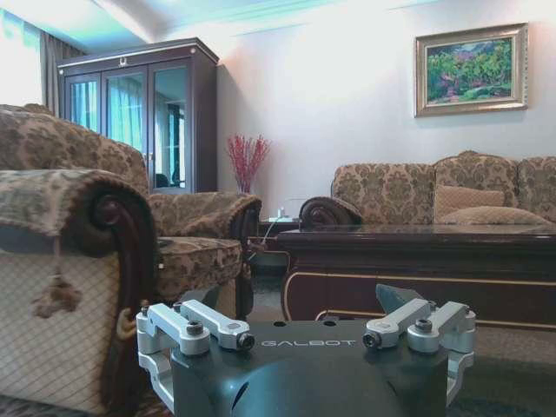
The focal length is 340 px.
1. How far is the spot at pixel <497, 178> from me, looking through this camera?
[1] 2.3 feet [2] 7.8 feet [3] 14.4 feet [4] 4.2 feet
[2]
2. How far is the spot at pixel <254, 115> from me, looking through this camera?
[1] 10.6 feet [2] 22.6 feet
[1]
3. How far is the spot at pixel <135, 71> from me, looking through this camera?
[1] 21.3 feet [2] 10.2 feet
[2]
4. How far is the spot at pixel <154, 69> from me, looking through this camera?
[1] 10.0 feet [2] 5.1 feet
[1]
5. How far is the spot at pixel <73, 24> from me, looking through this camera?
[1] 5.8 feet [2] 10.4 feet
[2]
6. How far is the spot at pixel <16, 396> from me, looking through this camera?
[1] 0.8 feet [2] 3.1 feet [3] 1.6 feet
[2]
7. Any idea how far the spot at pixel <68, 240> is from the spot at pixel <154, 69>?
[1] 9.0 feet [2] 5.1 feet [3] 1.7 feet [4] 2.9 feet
[1]
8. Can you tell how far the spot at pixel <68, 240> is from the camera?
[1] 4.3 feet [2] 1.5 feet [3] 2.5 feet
[3]
